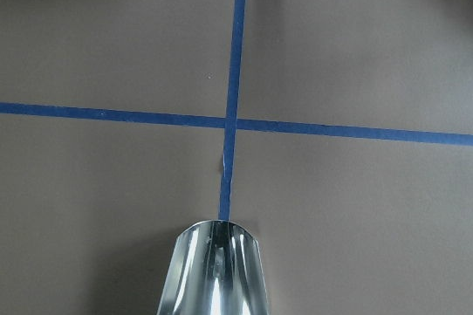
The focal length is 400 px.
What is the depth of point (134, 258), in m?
0.367
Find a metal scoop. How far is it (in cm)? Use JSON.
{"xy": [213, 311], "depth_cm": 34.3}
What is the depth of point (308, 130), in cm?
37.6
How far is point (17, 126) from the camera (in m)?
0.371
